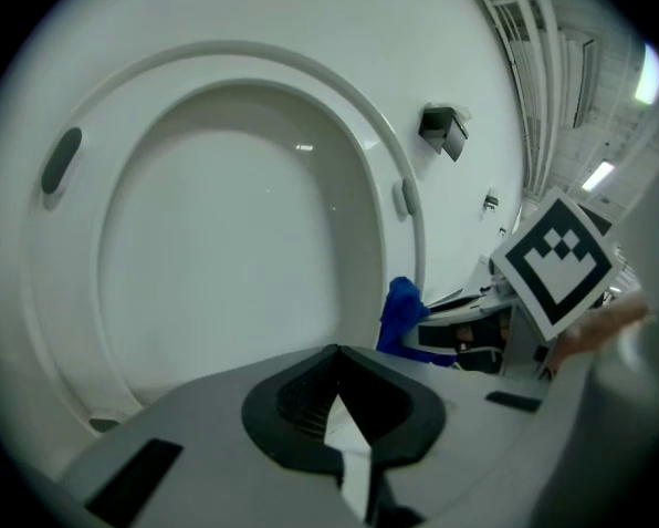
Guess how far point <419, 125> is from the lens.
Options: 42 centimeters | 122 centimeters | 25 centimeters | 72 centimeters
Answer: 42 centimeters
Which is further into the scene, point <461, 176> or point <446, 165>?
Options: point <446, 165> | point <461, 176>
Answer: point <461, 176>
How far is point <449, 138> from me, looking through this camera?
Options: 11 centimeters | 21 centimeters | 38 centimeters
Answer: 38 centimeters
Figure out whether point <441, 214> or point <431, 259> is nearer the camera.
Options: point <441, 214> | point <431, 259>
Answer: point <441, 214>
what depth is point <468, 331> at
Options: 9 centimeters | 13 centimeters
Answer: 9 centimeters
Now find how far point <461, 176> is from point <468, 331>.
Options: 158 centimeters | 60 centimeters | 256 centimeters | 97 centimeters
Answer: 97 centimeters
Determine the distance from point <431, 259> to point <441, 214>.
Options: 42 centimeters | 26 centimeters | 67 centimeters | 17 centimeters
Answer: 26 centimeters
